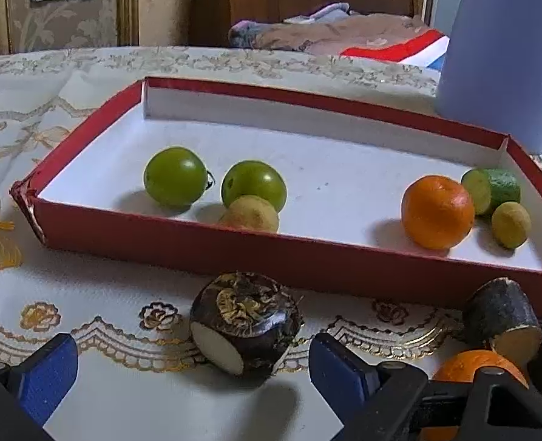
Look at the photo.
What's the length of the vector from the spot at pixel 326,2 to the spot at pixel 351,201? Answer in millimeters. Answer: 1514
What's the length of the vector from the spot at pixel 335,331 to the spot at pixel 83,252? Answer in millimeters. Answer: 125
What's the length of the vector from the spot at pixel 73,74 to the spot at pixel 161,342? Answer in millimeters. Answer: 376
What's the depth of the spot at pixel 73,74 in this frame? Answer in millimeters. Answer: 439
Along the viewing direction, how far away is the spot at pixel 326,2? Answer in millimeters. Answer: 1559
Report the depth value at the spot at pixel 161,342. Answer in millimeters. Answer: 174
How much further from the lens than the spot at pixel 83,252 is the spot at pixel 273,123? Answer in millimeters. Answer: 152
